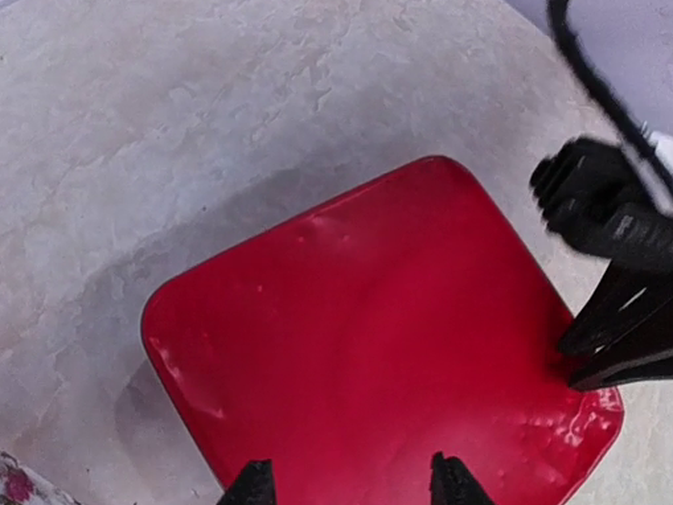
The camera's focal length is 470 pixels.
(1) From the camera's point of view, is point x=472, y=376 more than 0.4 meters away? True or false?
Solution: false
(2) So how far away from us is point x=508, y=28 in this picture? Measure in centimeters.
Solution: 45 centimeters
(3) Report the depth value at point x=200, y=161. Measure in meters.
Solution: 0.28 meters
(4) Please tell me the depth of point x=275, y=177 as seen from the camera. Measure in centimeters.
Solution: 29 centimeters
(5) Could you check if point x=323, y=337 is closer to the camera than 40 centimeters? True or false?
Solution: true
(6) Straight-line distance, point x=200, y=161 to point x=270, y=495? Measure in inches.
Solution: 9 inches
